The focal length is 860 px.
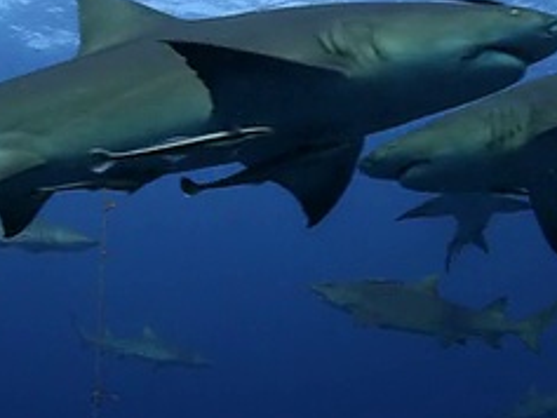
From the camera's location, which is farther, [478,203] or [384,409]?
[384,409]

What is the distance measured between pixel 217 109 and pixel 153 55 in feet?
1.87

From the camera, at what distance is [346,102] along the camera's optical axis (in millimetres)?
3166

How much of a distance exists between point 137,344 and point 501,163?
1837 centimetres

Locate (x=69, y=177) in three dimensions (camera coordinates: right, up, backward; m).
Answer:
(-0.94, 0.15, -3.86)

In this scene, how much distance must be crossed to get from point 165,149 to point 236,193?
211ft

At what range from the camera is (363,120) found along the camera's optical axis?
131 inches

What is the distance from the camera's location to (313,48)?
3.11 metres

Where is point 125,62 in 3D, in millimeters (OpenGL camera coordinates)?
(-662, 639, -3706)

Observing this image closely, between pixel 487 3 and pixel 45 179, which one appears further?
pixel 45 179

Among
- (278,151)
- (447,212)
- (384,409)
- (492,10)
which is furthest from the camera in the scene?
(384,409)

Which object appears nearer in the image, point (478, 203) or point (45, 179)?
point (45, 179)

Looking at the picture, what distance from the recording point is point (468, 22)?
2.96 metres

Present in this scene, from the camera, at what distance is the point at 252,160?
146 inches

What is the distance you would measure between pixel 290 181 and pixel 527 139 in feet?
3.47

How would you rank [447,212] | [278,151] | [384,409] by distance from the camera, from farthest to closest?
[384,409]
[447,212]
[278,151]

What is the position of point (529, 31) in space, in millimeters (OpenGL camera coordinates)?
(868, 614, -2921)

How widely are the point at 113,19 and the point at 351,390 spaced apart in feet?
255

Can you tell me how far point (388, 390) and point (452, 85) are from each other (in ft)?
254

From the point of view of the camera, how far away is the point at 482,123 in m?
3.79

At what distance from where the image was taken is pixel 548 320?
11.2 m

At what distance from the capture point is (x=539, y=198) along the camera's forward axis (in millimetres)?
4267

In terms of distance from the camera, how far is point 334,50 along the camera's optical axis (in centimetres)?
310
